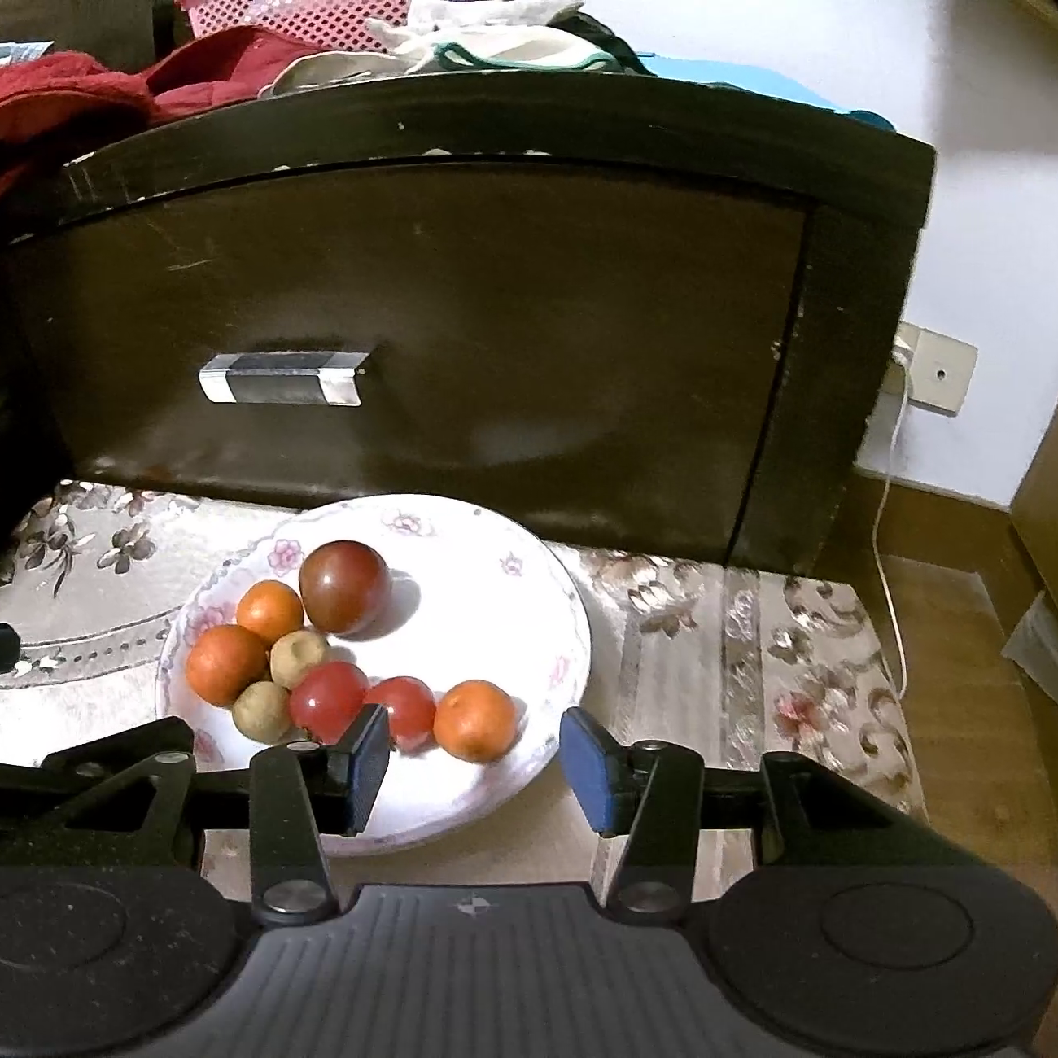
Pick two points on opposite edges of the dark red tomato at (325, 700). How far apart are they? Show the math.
Physical size ≈ 3.1 cm
Endpoints: (306, 729), (351, 664)
Size in pixels = √((351 - 306)² + (729 - 664)²) = 79 px
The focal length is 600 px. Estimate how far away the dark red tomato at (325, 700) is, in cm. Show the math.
Distance from the camera = focal length × physical size / size in pixels = 600 × 3.1 / 79 = 23.5 cm
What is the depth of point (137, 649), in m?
0.276
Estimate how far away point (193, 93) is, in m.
0.255
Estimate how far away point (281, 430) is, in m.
0.304
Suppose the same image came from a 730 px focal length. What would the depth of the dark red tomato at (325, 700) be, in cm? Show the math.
Distance from the camera = focal length × physical size / size in pixels = 730 × 3.1 / 79 = 28.6 cm
